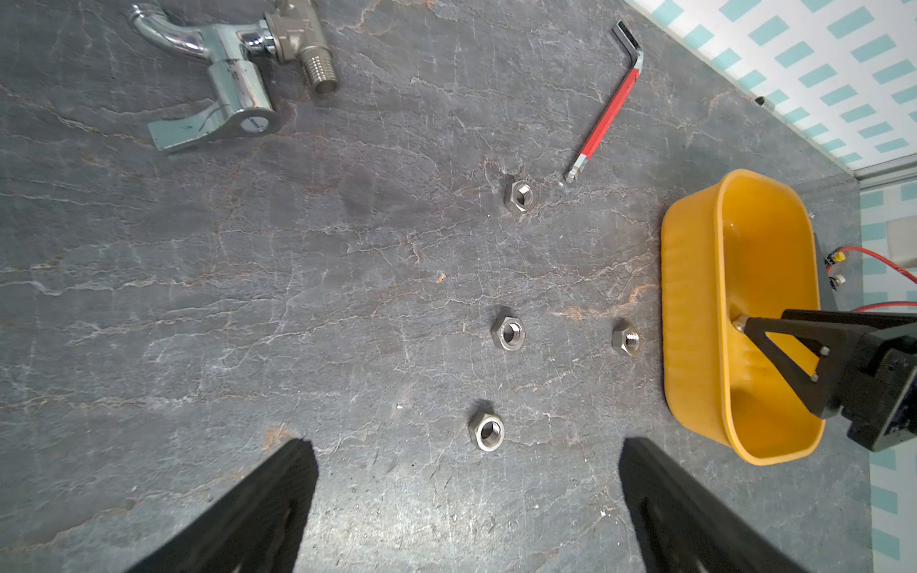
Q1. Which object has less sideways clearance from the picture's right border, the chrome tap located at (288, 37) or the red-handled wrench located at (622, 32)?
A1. the red-handled wrench

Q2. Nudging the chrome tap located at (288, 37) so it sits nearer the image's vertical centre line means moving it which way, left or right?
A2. right

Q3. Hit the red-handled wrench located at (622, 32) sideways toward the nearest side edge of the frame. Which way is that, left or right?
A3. right

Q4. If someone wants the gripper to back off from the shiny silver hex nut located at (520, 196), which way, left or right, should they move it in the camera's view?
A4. left

